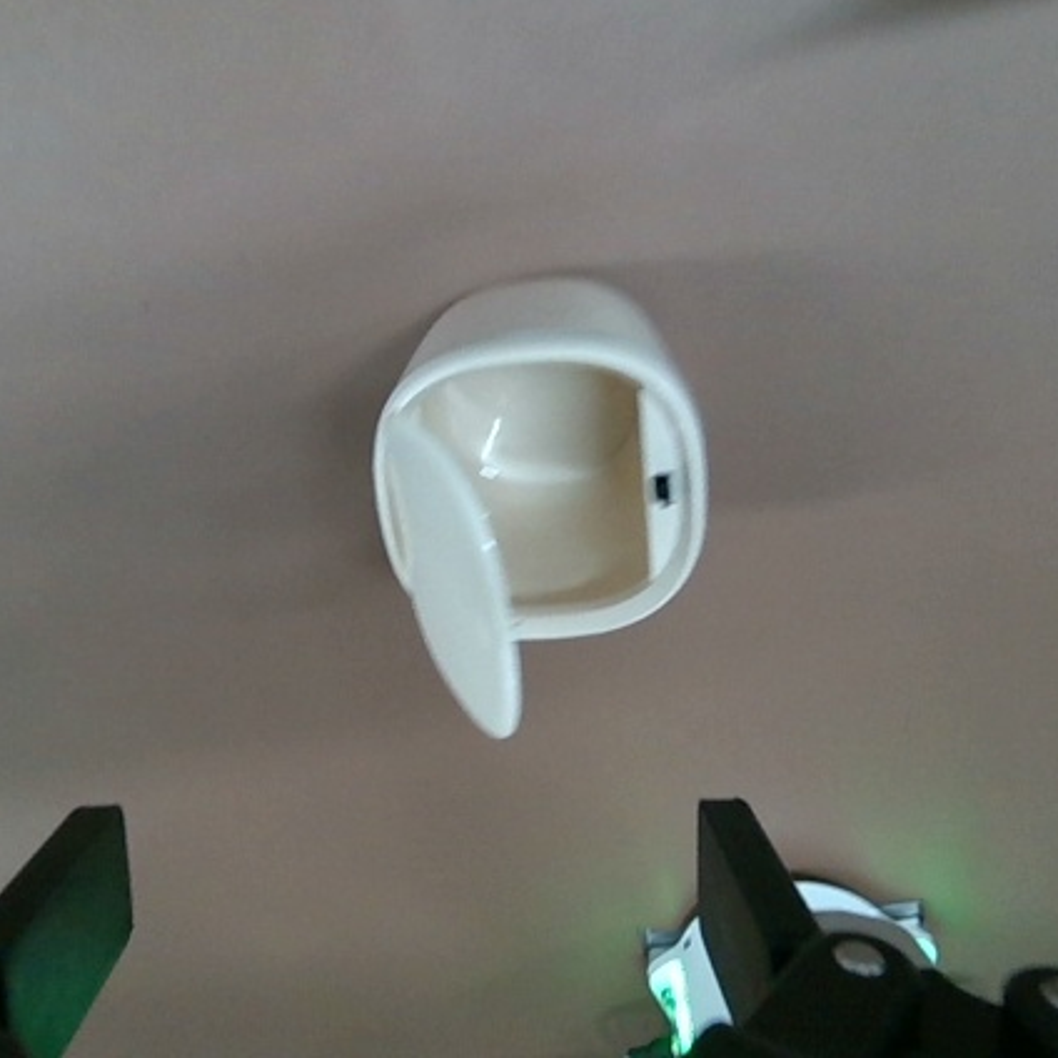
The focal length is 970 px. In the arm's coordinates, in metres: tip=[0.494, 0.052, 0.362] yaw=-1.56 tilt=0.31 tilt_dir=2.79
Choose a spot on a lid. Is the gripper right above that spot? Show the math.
Lid: at (457, 585)
Going straight down, the gripper lands at: (525, 346)
Gap right in the image: about -0.027 m
Gap up in the image: about -0.094 m
Image right, in the arm's axes = (cos(yaw), sin(yaw)) = (cos(-1.56), sin(-1.56)) = (0.011, -1.000)
Image up, in the arm's axes = (-sin(yaw), cos(yaw)) = (1.000, 0.011)
Move = gap right * image right + gap up * image up = -0.027 * (0.011, -1.000) + (-0.094) * (1.000, 0.011) = (-0.094, 0.026) m
New position = tip + move = (0.494, 0.052) + (-0.094, 0.026) = (0.400, 0.078) m
Length of the move = sqrt((-0.094)^2 + 0.026^2) = 0.098 m
Lined up (within 0.02 m)? 0.098 >= 0.02, so no
